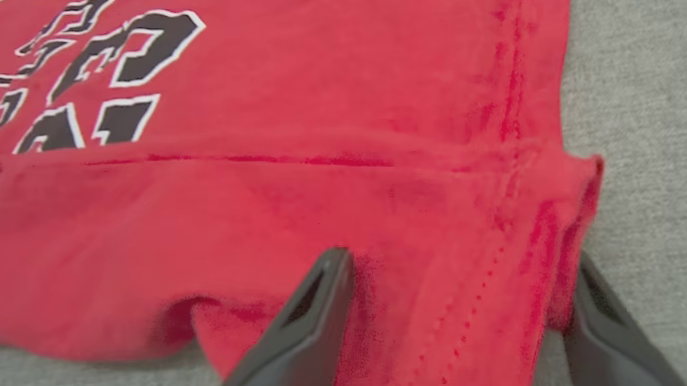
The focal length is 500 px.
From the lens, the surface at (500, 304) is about 0.09 metres away.
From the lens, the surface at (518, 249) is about 0.10 metres away.
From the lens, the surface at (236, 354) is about 0.12 metres away.
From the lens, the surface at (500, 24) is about 0.15 metres away.
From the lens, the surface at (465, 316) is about 0.09 metres away.
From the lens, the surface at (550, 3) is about 0.15 metres away.
